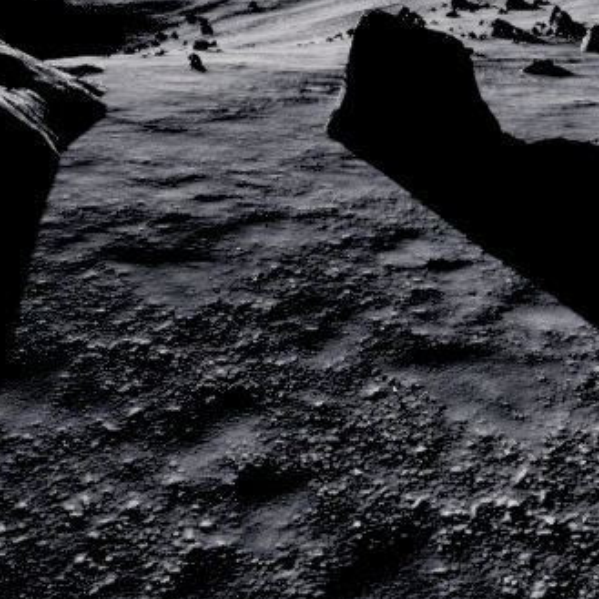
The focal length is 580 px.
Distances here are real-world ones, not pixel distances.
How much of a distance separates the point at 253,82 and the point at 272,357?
13.9 meters

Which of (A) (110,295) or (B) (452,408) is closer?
(B) (452,408)

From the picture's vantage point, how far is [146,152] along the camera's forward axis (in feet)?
38.7

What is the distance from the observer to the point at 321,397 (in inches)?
233

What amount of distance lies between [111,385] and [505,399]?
400cm

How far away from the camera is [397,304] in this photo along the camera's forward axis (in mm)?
7146

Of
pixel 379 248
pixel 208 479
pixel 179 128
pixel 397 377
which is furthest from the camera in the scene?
pixel 179 128

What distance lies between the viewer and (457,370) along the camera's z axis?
6129 millimetres

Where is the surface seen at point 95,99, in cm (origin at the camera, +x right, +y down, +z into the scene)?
(-504, -500, 1469)

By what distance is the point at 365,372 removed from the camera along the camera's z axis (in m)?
6.19

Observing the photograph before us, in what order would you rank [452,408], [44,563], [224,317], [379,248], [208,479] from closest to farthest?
[44,563] → [208,479] → [452,408] → [224,317] → [379,248]

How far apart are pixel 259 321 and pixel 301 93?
11683mm

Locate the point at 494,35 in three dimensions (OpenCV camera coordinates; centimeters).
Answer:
(1100, -1492, 3163)

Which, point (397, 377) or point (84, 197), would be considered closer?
point (397, 377)

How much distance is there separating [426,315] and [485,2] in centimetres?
6418

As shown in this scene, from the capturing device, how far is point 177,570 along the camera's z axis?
4.56 m

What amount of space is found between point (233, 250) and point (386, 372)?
322cm

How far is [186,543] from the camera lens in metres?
4.73

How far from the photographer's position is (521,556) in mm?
4390

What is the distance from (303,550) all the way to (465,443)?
69.5 inches

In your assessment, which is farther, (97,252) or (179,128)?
(179,128)

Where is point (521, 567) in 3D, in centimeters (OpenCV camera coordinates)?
(166, 199, 432)

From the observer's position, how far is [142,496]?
16.7 feet
